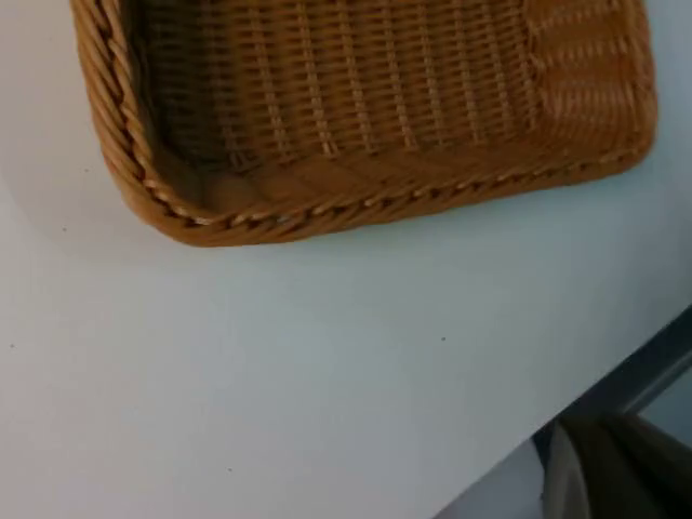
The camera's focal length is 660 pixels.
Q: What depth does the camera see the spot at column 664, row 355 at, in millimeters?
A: 471 mm
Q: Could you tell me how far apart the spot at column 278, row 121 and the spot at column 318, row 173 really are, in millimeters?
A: 34 mm
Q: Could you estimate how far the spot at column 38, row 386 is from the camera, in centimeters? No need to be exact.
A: 27 cm
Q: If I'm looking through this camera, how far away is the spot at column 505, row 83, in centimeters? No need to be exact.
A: 39 cm
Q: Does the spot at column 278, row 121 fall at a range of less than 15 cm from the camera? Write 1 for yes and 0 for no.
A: 0
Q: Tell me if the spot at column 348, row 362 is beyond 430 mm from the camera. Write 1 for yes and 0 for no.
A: 0
